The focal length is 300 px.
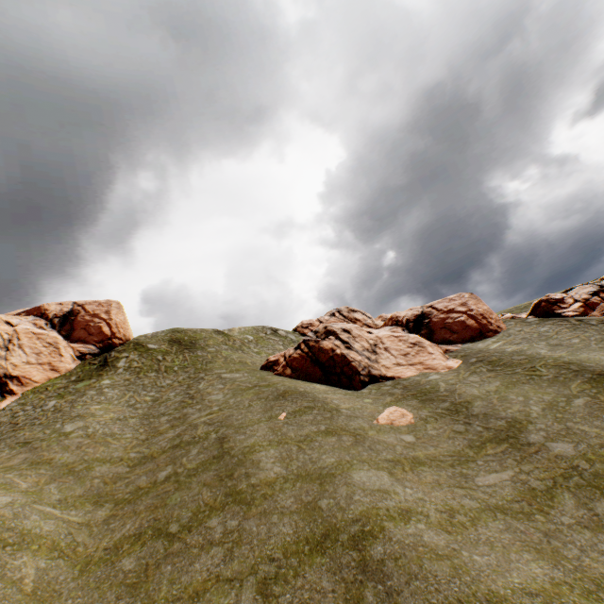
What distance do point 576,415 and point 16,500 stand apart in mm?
26494

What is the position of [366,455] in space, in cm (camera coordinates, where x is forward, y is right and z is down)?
(1464, 313, 743)

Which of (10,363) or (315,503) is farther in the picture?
(10,363)

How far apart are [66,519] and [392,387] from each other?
2060 centimetres

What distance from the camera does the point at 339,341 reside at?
2988 centimetres

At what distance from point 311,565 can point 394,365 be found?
64.8 ft

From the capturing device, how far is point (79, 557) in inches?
452

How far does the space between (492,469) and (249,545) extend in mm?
10623

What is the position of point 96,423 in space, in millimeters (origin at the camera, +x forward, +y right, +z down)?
(22703, -15431, 9117)

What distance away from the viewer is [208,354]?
124ft

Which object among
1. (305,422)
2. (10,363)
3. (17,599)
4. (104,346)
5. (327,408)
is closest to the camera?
(17,599)

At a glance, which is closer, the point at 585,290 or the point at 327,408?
the point at 327,408

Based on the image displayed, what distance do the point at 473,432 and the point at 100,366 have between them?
38.0 m

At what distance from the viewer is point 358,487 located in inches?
477

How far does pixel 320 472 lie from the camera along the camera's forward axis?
1348cm

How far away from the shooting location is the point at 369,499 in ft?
37.4

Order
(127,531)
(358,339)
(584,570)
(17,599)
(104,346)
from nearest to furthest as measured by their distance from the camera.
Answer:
(584,570) → (17,599) → (127,531) → (358,339) → (104,346)

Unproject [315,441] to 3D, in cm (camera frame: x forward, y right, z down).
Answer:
(1620, 73, 747)

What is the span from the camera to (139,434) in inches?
838

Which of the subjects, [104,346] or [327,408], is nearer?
[327,408]

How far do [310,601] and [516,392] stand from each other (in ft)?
54.1

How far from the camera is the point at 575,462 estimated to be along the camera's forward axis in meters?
12.3

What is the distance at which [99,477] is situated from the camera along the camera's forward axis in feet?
53.8
